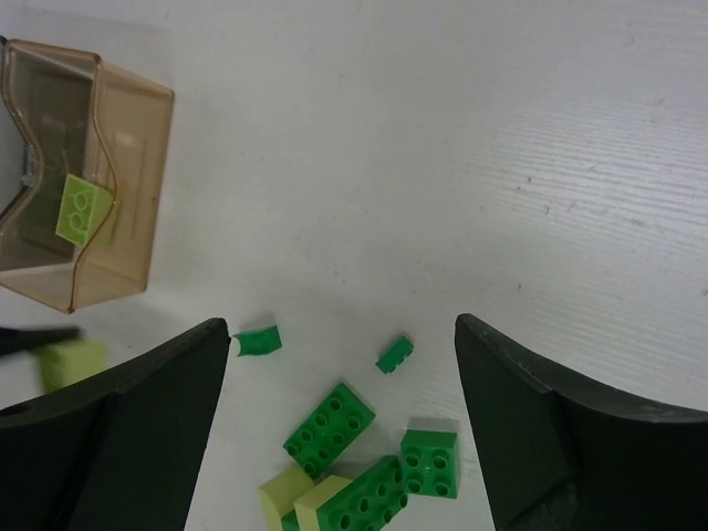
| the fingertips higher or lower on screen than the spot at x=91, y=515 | higher |
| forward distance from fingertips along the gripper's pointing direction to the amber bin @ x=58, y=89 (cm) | 21.1 |
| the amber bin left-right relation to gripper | left |
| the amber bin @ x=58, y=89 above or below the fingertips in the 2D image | above |
